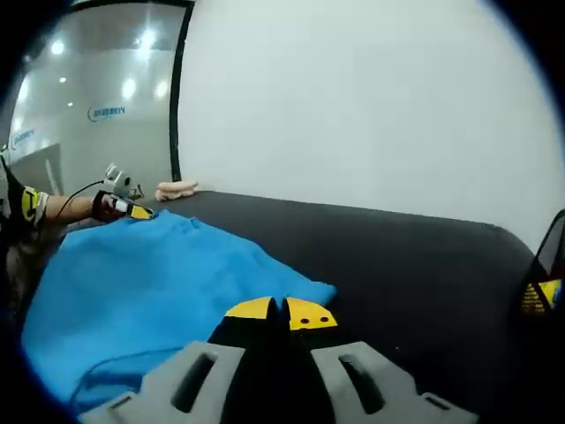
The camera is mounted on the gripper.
Operator: Work out how far the spot at column 322, row 253 is from the camera's viewpoint. Give it in inches. Use a full sentence.
Robot: Looking through the camera, the spot at column 322, row 253 is about 8.4in away.
Operator: Camera distance of the spot at column 228, row 245 in inches? Use a full sentence.
Robot: The distance from the camera to the spot at column 228, row 245 comes out to 8.6in.
Operator: Determine the distance from the spot at column 227, row 291 to the spot at column 317, row 195. Give it in inches. Use a full sentence.
Robot: The estimated distance from the spot at column 317, row 195 to the spot at column 227, row 291 is 14.7in.
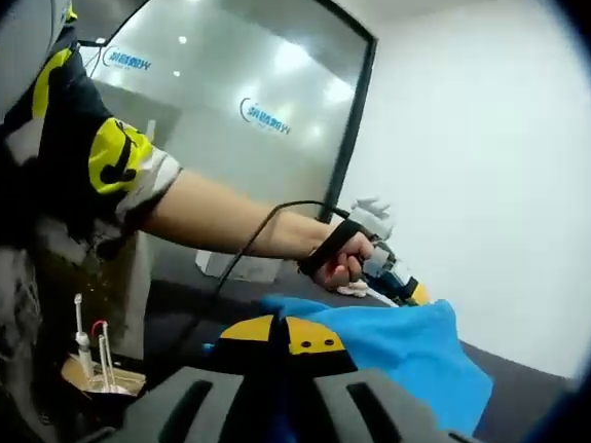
Operator: Work out how far the spot at column 425, row 263 is from the camera's viewpoint. Give it in inches. Use a full sentence.
Robot: Looking through the camera, the spot at column 425, row 263 is about 24.3in away.
Operator: Camera distance of the spot at column 233, row 240 in inches? Use a full sentence.
Robot: The distance from the camera to the spot at column 233, row 240 comes out to 10.2in.
Operator: Determine the distance from the spot at column 357, row 143 to the spot at column 188, row 45. Give it in inches. Use a full sentence.
Robot: The estimated distance from the spot at column 188, row 45 to the spot at column 357, row 143 is 36.5in.
